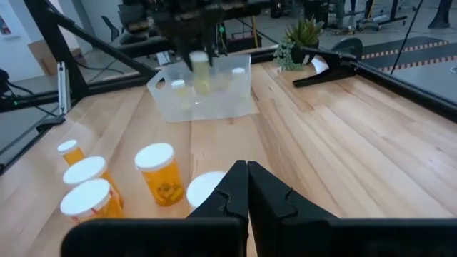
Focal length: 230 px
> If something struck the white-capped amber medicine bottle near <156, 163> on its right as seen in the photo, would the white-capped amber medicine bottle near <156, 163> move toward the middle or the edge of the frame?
the edge
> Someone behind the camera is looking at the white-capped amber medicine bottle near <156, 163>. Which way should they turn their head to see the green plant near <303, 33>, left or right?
right
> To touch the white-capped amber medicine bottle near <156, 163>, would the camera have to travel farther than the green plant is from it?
no
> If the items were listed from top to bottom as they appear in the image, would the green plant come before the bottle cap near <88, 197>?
yes
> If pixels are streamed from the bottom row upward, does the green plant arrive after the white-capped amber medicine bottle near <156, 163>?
yes
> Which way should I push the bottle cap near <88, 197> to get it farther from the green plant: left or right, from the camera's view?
left
